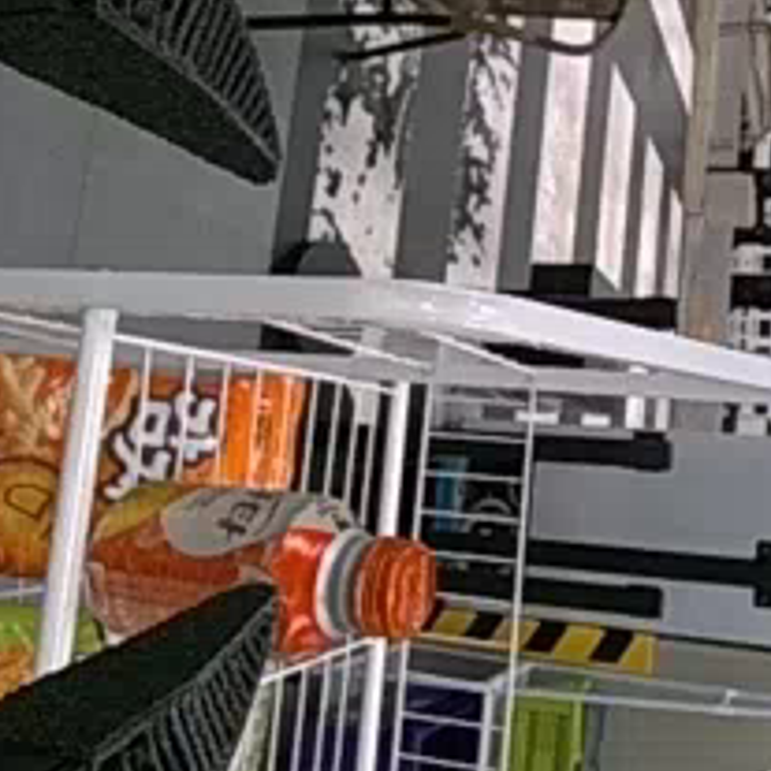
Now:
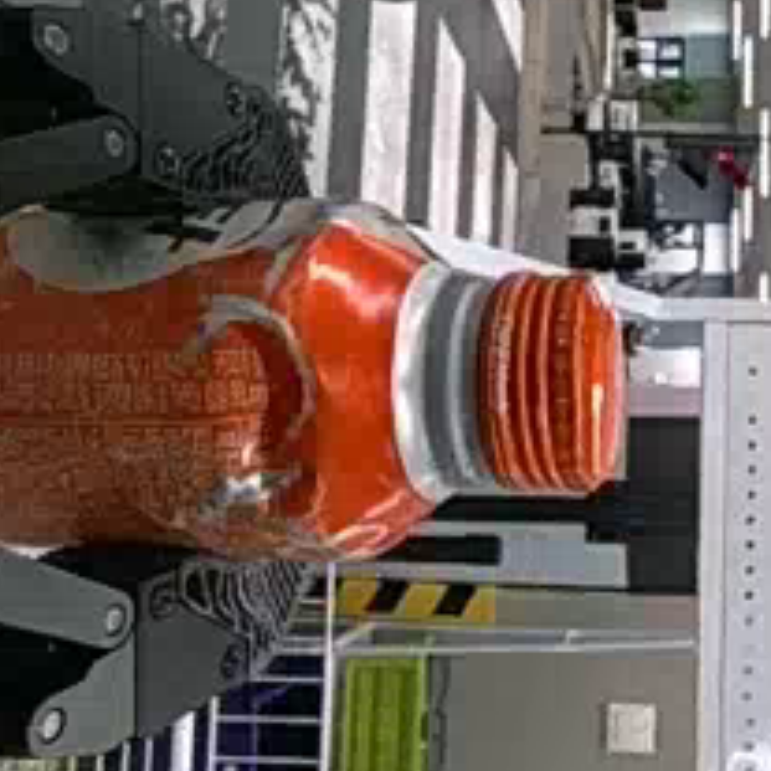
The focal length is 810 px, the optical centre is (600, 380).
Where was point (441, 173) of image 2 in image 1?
[609, 214]
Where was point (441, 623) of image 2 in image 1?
[597, 669]
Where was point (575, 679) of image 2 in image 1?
[733, 744]
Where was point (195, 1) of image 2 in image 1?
[392, 63]
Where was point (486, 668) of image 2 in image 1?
[640, 722]
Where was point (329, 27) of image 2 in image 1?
[511, 79]
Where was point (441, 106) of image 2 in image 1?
[611, 150]
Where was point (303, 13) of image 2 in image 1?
[488, 66]
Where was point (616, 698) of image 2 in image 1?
out of view
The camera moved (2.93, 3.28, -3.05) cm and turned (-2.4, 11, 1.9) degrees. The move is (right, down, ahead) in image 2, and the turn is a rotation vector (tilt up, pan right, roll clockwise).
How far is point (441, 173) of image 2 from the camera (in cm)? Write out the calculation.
Match in image 1: (609, 214)
Lens distortion: small
Corrected for the turn = (609, 214) rotated by (2.4, -11, -1.9) degrees = (445, 177)
Parallax in x = 445 − 441 = 4 px, too small to triangulate
Estimated depth ≈ 448.0 cm
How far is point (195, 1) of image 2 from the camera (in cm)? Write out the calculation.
Match in image 1: (392, 63)
Lens distortion: small
Corrected for the turn = (392, 63) rotated by (2.4, -11, -1.9) degrees = (197, 8)
Parallax in y = 8 − 1 = 7 px, too small to triangulate
Estimated depth ≈ 211.6 cm
